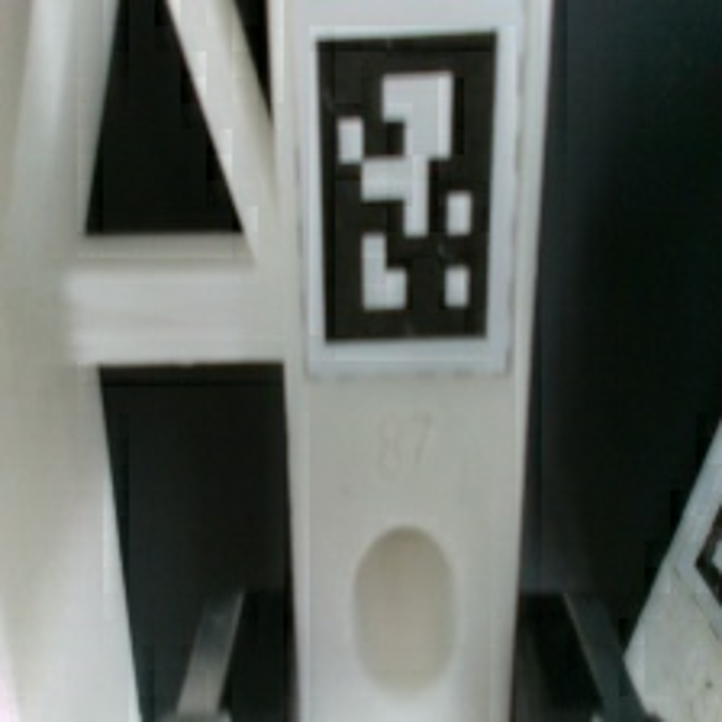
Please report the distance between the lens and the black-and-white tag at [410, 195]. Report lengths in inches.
2.3
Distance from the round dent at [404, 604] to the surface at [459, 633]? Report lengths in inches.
0.3
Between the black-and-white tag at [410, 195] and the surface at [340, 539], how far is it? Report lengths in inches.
1.0
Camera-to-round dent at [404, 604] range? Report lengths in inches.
2.5
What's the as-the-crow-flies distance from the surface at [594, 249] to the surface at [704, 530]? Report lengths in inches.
1.5
